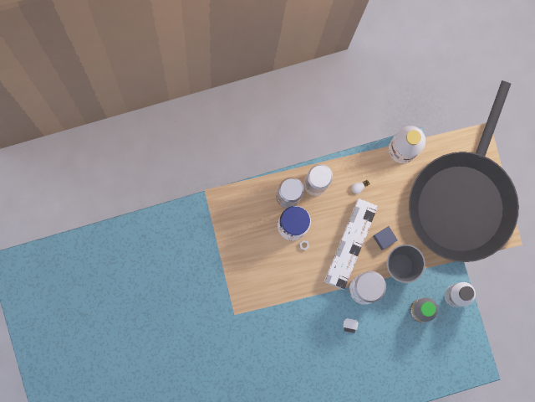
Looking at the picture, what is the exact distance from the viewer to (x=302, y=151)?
12.351 feet

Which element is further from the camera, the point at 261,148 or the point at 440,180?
the point at 261,148

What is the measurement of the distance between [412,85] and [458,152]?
85.5 cm

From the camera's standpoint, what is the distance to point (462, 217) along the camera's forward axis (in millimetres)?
2995

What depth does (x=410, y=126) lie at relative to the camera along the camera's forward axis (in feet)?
9.484

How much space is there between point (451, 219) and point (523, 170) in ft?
2.804

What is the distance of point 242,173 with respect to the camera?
375.2cm

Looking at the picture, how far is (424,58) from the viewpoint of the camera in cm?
380.5

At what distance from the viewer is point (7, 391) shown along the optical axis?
144.29 inches

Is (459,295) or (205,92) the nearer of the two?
(459,295)

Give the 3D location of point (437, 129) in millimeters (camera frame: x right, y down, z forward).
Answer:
(470, -198, 3785)

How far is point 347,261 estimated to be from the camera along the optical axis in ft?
9.650

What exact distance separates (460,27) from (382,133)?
373mm

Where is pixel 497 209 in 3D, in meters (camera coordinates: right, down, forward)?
(0.504, 0.019, 2.999)

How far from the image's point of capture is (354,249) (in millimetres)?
2945

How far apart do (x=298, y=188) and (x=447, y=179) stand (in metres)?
0.361
